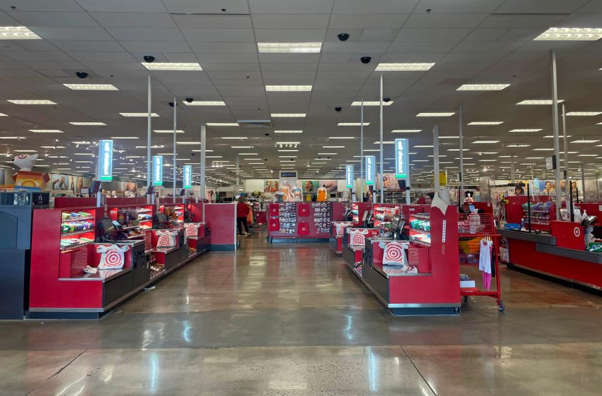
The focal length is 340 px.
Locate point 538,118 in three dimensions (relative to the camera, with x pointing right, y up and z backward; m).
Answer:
(7.72, 2.59, -11.16)

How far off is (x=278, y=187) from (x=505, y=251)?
10454 mm

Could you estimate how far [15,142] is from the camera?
1456 centimetres

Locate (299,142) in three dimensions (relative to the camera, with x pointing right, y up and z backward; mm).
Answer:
(-71, 2482, -15438)

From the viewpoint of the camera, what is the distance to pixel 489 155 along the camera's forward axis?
19.1 meters

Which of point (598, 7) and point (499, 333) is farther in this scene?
point (598, 7)

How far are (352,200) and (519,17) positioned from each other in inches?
266

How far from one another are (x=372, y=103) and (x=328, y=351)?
298 inches

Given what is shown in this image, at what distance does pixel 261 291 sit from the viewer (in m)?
5.91

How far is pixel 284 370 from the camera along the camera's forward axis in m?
3.08

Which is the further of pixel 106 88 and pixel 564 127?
pixel 564 127

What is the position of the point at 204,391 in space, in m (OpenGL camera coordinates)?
(-0.77, -1.54, -2.73)

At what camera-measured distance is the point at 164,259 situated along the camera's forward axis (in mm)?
6984

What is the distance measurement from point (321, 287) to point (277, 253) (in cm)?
416

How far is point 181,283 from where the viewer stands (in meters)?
6.52

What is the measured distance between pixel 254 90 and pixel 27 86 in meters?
5.19

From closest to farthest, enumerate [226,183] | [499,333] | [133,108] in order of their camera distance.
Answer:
[499,333], [133,108], [226,183]

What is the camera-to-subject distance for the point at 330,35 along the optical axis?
5.62 m

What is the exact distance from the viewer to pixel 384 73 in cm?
729

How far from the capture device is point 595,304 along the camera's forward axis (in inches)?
201

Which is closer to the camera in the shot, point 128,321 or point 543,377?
point 543,377

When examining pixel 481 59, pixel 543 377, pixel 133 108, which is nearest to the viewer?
pixel 543 377

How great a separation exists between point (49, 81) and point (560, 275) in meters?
11.2
